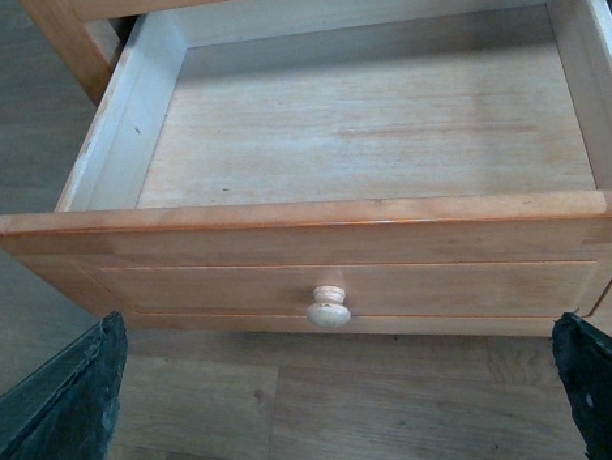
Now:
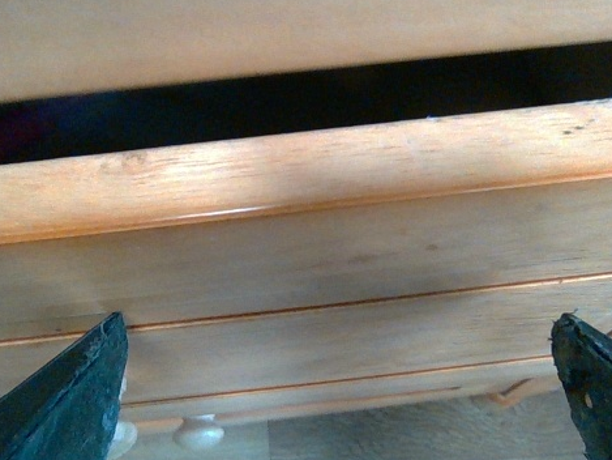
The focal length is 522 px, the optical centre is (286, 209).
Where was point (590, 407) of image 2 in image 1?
on the gripper
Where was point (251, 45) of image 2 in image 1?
out of view
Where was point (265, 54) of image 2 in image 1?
out of view
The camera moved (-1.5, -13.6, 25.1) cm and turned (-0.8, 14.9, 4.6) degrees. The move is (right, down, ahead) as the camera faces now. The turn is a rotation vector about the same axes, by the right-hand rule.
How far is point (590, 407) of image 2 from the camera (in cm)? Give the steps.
Same point in image 1: it moves with the camera, so can't triangulate
Depth: about 8.7 cm
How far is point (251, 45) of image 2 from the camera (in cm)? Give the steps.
Same point in image 1: out of view, so can't triangulate
Depth: about 7.0 cm
